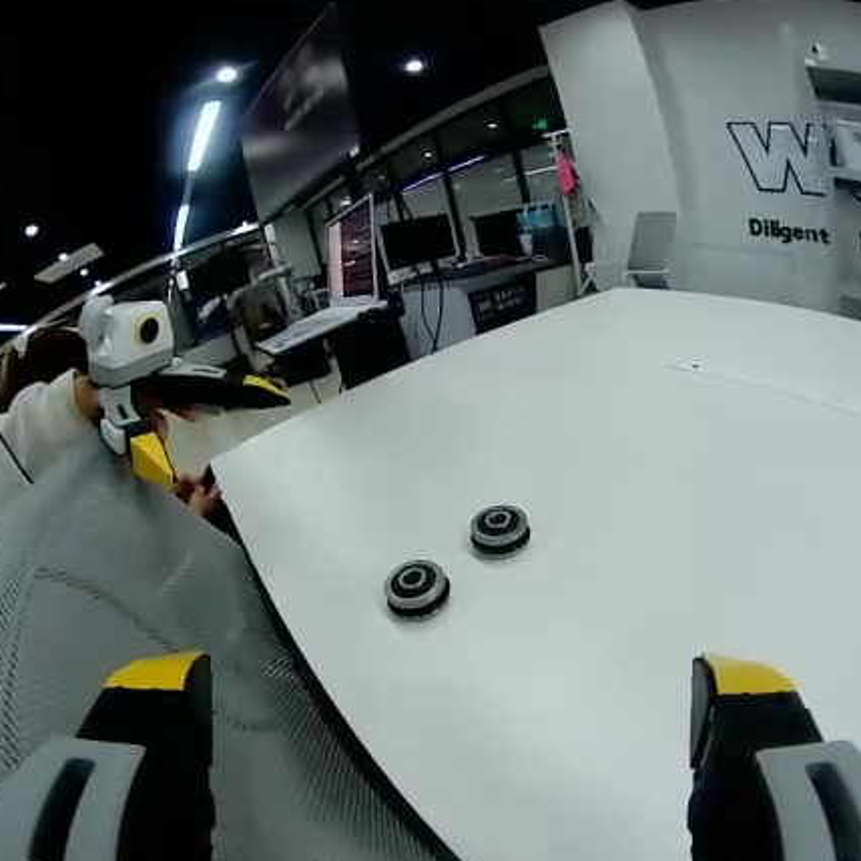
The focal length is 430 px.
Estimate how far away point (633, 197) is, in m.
1.99
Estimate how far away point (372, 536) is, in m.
0.36
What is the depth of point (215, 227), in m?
4.20
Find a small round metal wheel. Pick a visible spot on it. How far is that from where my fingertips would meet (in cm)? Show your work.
Where the fingertips would meet: at (450, 657), depth ≈ 12.5 cm
Small round metal wheel: at (416, 587), depth ≈ 27.0 cm
Forward = object depth - fingertip depth = 27.0 - 12.5 = 14.5 cm
Right of the fingertips ≈ -1.8 cm
Down from the fingertips ≈ 1.9 cm
Total distance = √(forward² + right² + down²) = √(14.5² + (-1.8)² + 1.9²) = 14.7 cm
